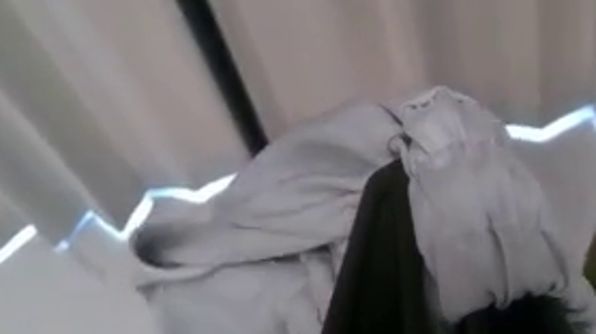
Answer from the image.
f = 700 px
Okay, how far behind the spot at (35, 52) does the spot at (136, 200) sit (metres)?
about 0.34 m

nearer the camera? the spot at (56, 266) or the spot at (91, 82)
the spot at (91, 82)

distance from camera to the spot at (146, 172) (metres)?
about 1.67 m

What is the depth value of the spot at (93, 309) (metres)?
about 1.60 m

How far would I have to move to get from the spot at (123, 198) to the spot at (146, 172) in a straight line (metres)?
about 0.09 m

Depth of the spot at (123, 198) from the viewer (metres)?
about 1.69 m

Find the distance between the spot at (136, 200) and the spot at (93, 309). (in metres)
about 0.28 m

